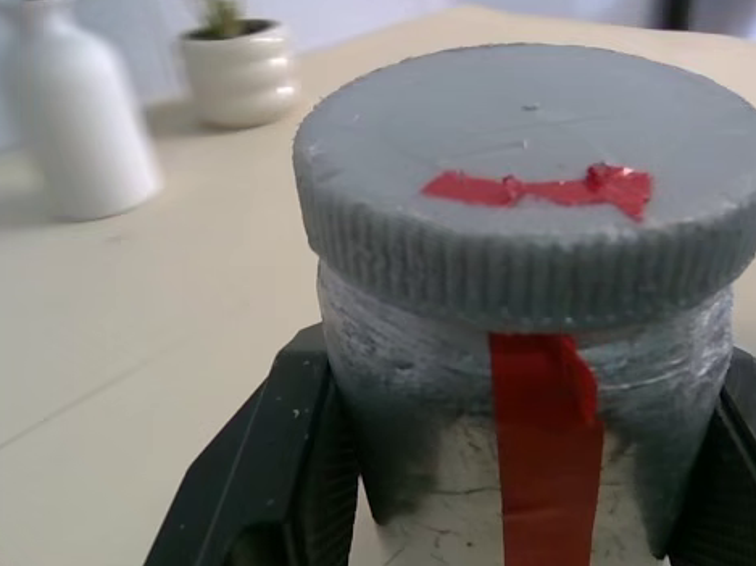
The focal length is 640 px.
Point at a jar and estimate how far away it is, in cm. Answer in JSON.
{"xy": [436, 283], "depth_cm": 5.4}
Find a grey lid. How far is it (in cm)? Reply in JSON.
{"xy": [537, 113], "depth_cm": 6.7}
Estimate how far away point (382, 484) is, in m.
0.073
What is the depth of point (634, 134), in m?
0.064
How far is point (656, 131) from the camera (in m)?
0.064
